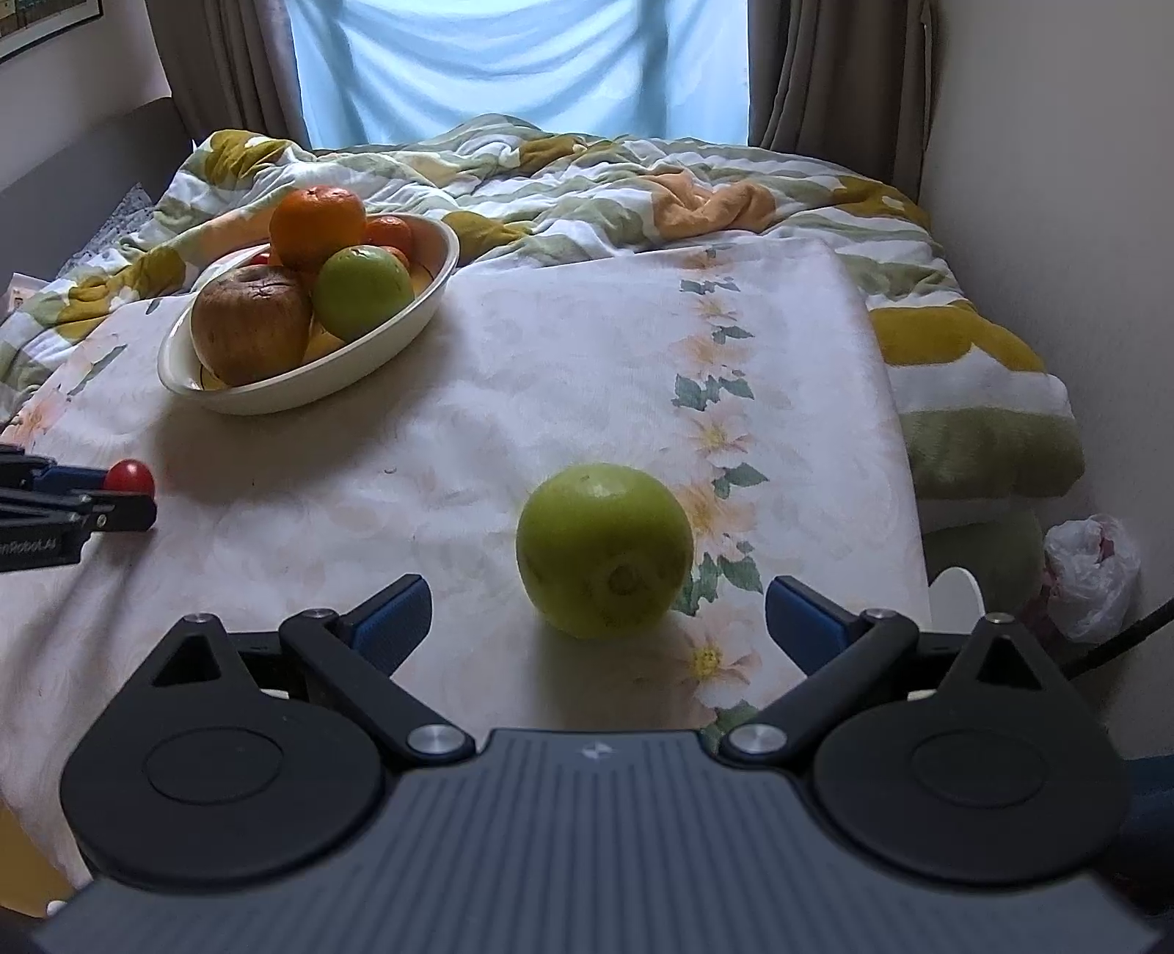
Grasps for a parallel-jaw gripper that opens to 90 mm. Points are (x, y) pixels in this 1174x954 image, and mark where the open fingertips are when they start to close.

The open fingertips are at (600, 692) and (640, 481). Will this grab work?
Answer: Yes

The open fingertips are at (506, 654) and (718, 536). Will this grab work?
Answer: Yes

